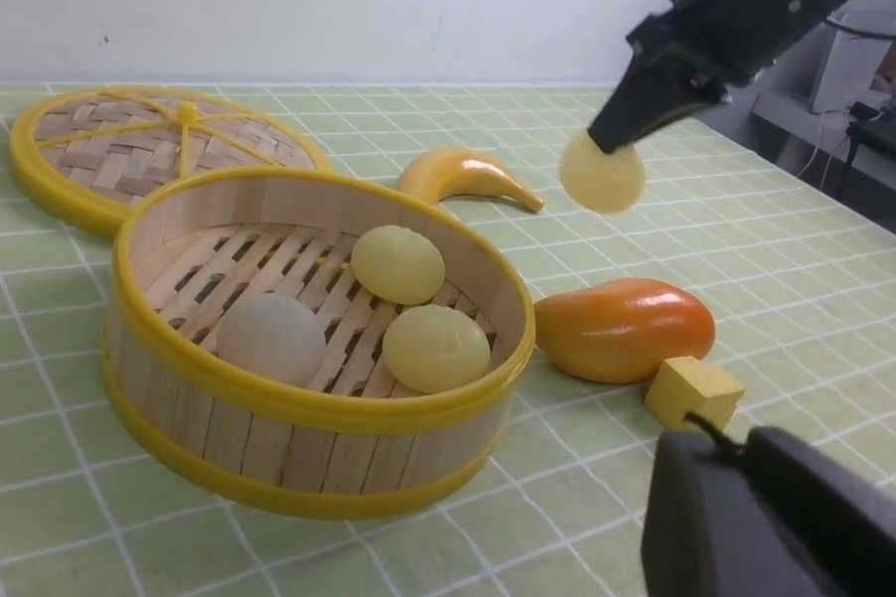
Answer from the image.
1. Work out how far the steamer basket near [349, 447] is from the camera's viewpoint. Use a full sentence.
The z-distance from the camera to the steamer basket near [349, 447] is 38.3 cm.
2. The steamer basket near [349, 447] width? Use a full sentence.
The width across the steamer basket near [349, 447] works out to 19.5 cm.
